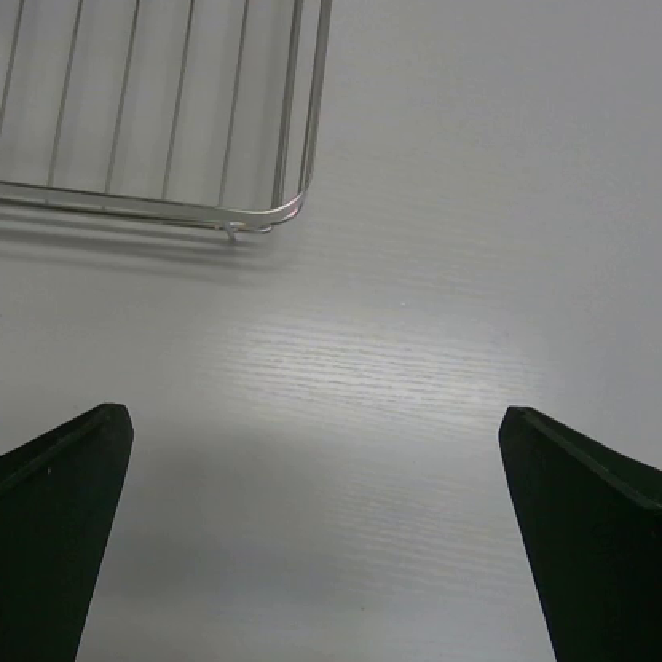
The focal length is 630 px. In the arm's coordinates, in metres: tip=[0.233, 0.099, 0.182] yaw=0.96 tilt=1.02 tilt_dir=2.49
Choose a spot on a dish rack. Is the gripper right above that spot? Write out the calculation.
Dish rack: at (106, 77)
Spot straight below the gripper: (290, 428)
Offset right in the image ≈ -0.106 m
Offset up in the image ≈ 0.200 m
Image right, in the arm's axes = (cos(yaw), sin(yaw)) = (cos(0.96), sin(0.96)) = (0.574, 0.819)
Image up, in the arm's axes = (-sin(yaw), cos(yaw)) = (-0.819, 0.574)
Move = offset right × image right + offset up × image up = -0.106 × (0.574, 0.819) + 0.200 × (-0.819, 0.574) = (-0.225, 0.028) m
Goal = tip + move = (0.233, 0.099) + (-0.225, 0.028) = (0.008, 0.127) m
Distance to move = √((-0.225)² + 0.028²) = 0.227 m
Lined up (within 0.02 m)? 0.227 ≥ 0.02, so no
